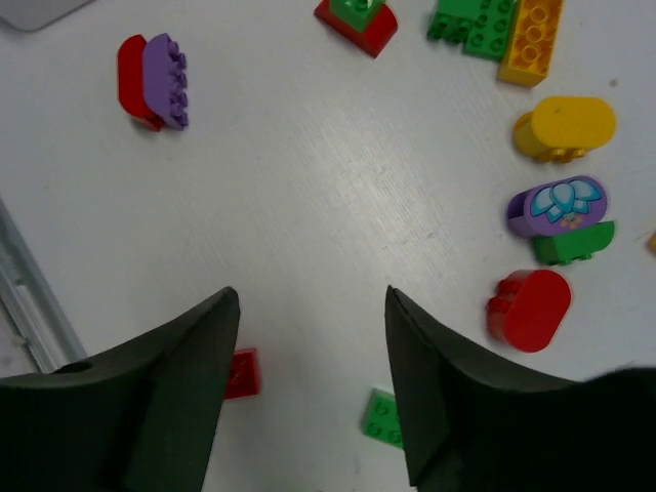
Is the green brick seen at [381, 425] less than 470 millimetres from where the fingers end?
Yes
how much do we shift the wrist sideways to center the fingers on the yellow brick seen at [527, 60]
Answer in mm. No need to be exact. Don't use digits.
Right: one hundred fifty-seven millimetres
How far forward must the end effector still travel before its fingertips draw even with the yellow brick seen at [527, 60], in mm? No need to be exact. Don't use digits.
Two hundred twenty-five millimetres
